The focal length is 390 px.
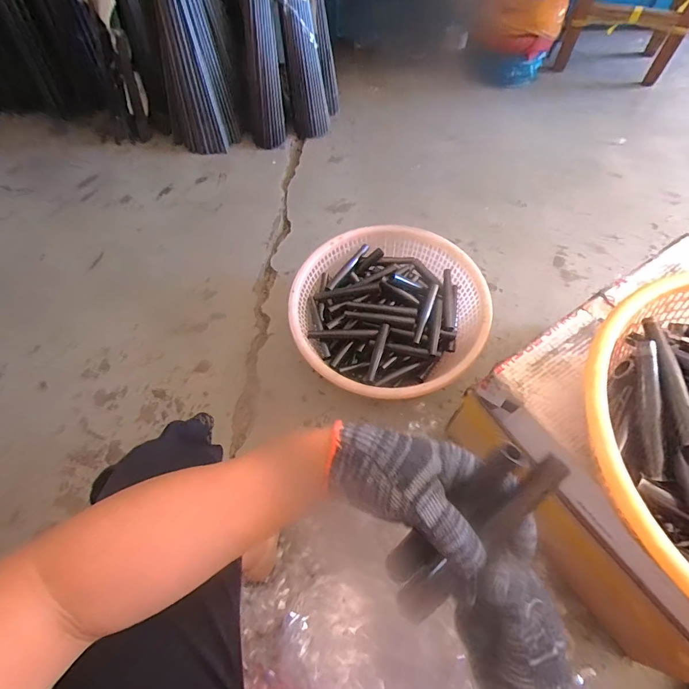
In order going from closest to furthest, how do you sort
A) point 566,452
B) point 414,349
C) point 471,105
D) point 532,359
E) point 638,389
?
point 638,389, point 566,452, point 532,359, point 414,349, point 471,105

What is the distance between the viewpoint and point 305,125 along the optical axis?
3.877 ft

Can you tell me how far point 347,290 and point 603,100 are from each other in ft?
3.774

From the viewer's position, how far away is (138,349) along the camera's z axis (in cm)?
93.0

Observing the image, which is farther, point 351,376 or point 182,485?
point 351,376

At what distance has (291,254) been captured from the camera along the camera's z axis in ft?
3.347

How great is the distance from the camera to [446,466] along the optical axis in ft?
0.876

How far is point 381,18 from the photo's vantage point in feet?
4.515

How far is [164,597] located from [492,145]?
4.530ft

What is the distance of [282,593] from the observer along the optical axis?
61.5cm

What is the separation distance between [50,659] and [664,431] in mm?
548

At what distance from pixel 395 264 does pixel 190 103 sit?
785 mm

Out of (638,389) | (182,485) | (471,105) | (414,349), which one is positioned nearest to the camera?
(182,485)

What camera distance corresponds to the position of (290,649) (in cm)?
52.7

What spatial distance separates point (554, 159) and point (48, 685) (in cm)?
145.0

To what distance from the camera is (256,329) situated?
0.925 meters

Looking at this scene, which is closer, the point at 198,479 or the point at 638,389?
the point at 198,479

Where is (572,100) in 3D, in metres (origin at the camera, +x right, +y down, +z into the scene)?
(0.757, -0.808, 1.305)

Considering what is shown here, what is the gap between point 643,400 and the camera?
0.432 m

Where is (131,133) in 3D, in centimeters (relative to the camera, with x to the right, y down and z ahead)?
(-64.5, -64.2, 119.4)

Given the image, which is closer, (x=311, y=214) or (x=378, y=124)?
(x=311, y=214)

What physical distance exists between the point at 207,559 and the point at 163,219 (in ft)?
3.578

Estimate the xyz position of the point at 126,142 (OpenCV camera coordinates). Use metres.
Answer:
(-0.651, -0.603, 1.174)
